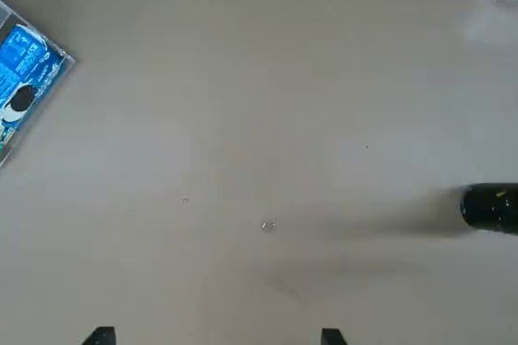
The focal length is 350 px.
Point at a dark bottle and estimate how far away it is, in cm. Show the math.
Pixel: (494, 207)
Edges: (494, 183), (494, 230)
Apparent size = 230 - 183 = 47 px
True size ≈ 7.9 cm
Depth = focal length * true size / apparent size = 350 * 7.9 / 47 = 58.8 cm
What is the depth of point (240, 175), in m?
0.623
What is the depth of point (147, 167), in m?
0.614
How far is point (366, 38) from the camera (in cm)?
61.1
